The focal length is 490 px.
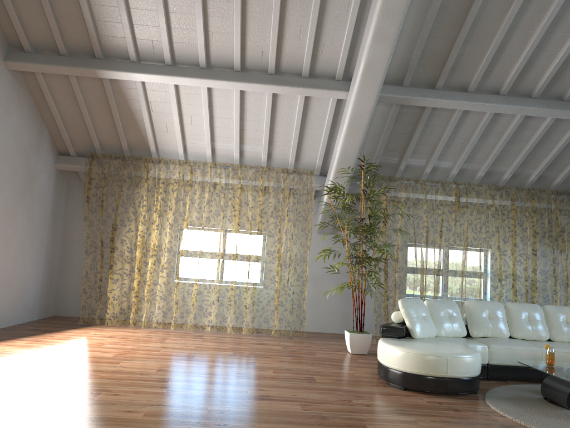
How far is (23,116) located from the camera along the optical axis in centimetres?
654

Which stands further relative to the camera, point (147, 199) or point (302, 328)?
point (147, 199)

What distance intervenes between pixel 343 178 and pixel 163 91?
2753mm

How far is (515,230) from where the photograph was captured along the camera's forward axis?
53.9 feet

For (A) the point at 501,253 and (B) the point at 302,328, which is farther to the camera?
(B) the point at 302,328

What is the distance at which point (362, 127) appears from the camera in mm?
6214

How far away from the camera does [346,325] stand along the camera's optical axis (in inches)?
328

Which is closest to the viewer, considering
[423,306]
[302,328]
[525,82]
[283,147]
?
[423,306]

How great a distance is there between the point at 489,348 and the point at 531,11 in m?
3.67

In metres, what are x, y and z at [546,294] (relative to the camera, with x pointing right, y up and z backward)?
(6.56, -2.02, -12.40)

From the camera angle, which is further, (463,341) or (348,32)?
(348,32)

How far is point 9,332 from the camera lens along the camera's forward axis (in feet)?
20.0

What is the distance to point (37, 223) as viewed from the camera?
23.6ft

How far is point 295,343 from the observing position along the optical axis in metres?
6.87

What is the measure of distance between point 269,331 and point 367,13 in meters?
10.0

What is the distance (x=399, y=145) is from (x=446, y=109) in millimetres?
895

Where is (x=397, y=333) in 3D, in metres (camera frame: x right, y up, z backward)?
(1.12, -1.19, -4.92)

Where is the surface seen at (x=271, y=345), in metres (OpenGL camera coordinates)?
(-0.18, -1.73, -6.53)

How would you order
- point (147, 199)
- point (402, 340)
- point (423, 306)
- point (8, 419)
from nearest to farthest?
point (8, 419) → point (402, 340) → point (423, 306) → point (147, 199)

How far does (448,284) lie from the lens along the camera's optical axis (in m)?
12.5

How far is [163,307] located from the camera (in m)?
15.2

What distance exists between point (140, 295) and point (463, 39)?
12.8 m

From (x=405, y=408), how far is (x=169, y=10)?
4.74 metres
